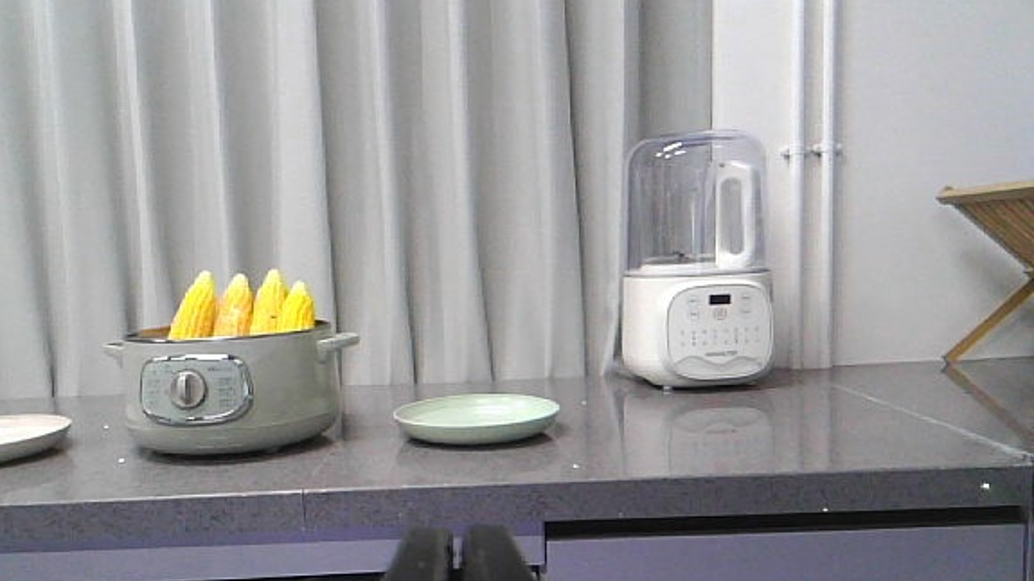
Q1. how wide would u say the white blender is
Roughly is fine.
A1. I'd say 8 in.

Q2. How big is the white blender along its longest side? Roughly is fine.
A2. 14 in.

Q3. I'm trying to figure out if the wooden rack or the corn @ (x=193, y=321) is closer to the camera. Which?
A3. Should be the corn.

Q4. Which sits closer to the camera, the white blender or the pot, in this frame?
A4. The pot is closer to the camera.

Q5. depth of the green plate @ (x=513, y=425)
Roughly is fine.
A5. The depth is 38 in.

